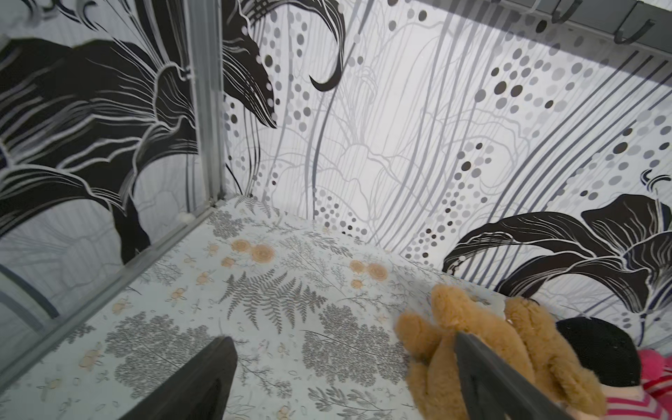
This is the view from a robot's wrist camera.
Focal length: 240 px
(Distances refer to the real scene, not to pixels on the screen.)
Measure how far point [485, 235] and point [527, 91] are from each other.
approximately 240 millimeters
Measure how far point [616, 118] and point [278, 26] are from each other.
approximately 515 millimeters
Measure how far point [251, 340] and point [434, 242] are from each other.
approximately 381 millimeters
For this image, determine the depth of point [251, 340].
approximately 312 millimeters
